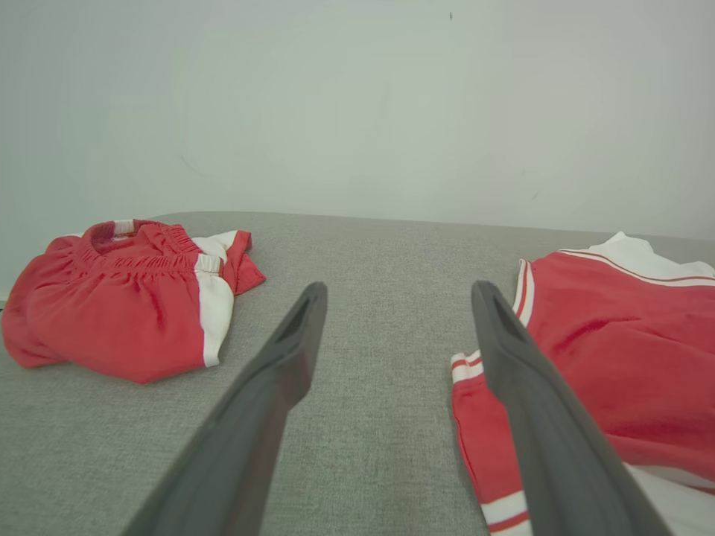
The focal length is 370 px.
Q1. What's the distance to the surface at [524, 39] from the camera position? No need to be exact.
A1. 20 in

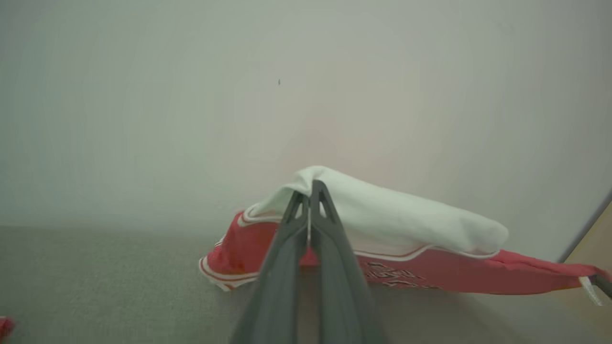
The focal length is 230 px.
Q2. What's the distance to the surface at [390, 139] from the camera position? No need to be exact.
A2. 20 in

